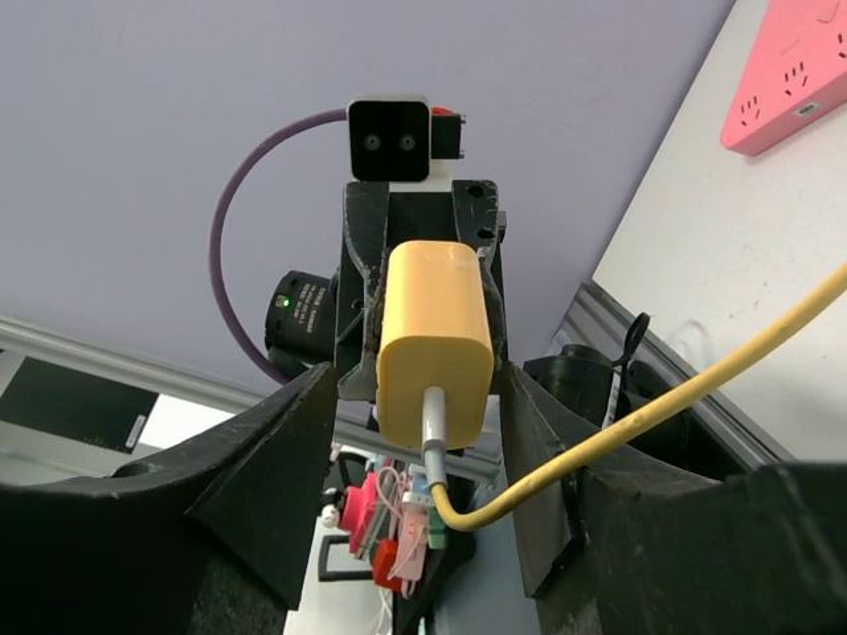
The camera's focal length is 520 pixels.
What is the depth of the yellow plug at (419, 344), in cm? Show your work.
Actual span ≈ 2.6 cm
Opposite edges: (381, 344), (490, 344)
Apparent span = 490 - 381 = 109 px
Distance = focal length · actual span / apparent span = 520 · 2.6 / 109 = 12.4 cm
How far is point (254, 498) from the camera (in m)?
0.085
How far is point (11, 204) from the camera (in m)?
0.582
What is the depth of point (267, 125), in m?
0.581
